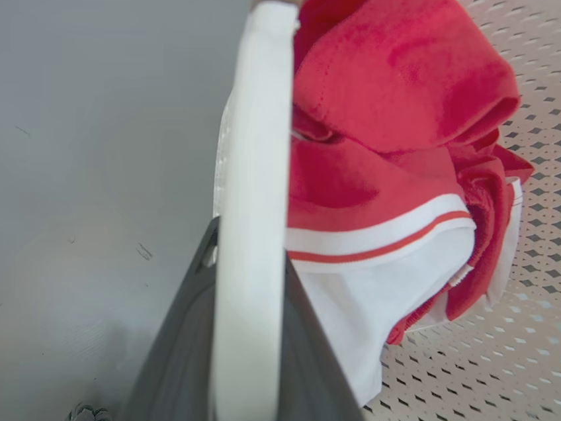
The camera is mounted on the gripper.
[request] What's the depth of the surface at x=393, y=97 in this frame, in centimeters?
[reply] It's roughly 11.6cm from the lens.
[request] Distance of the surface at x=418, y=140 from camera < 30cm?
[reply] Yes
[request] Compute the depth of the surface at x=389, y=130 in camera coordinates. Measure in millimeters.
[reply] It's roughly 121mm from the lens.
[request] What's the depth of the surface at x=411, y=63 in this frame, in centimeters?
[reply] I'd say 11.4cm.
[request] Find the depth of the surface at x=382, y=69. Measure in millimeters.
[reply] 110mm, roughly.
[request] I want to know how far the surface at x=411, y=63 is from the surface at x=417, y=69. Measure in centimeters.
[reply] I get 0.3cm.
